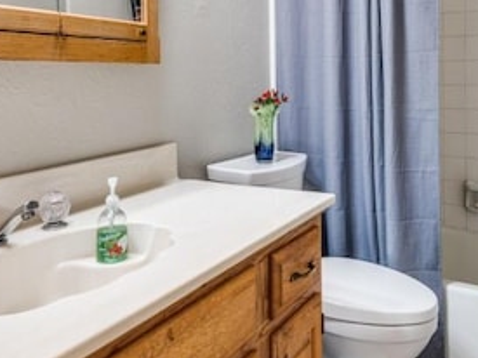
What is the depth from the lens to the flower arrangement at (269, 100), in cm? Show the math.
Edge pixels: (252, 101), (288, 97)
Actual size parallel to the image plane ≈ 12.7 cm
Size in pixels = √((288 − 252)² + (101 − 97)²) = 36 px
Focal length ≈ 510 px
Distance = focal length × actual size ÷ size in pixels = 510 × 12.7 ÷ 36 = 179.9 cm
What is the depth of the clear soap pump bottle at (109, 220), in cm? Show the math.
Edge pixels: (111, 176), (111, 264)
Actual size parallel to the image plane ≈ 17.5 cm
Size in pixels = 264 − 176 = 88 px
Distance = focal length × actual size ÷ size in pixels = 510 × 17.5 ÷ 88 = 101.4 cm
